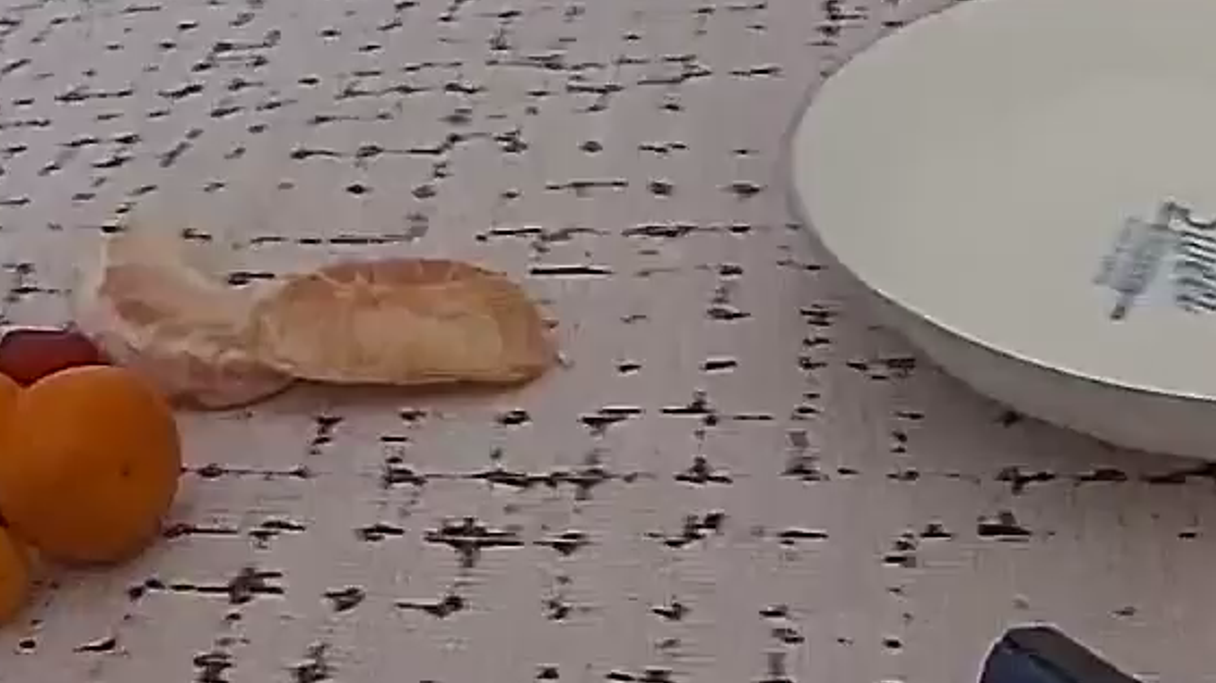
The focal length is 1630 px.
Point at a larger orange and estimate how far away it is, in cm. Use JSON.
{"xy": [81, 464], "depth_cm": 33.4}
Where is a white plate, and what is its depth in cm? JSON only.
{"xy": [1182, 209], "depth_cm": 38.3}
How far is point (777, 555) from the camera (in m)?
0.313
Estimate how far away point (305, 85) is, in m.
0.546
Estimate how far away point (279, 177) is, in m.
0.483
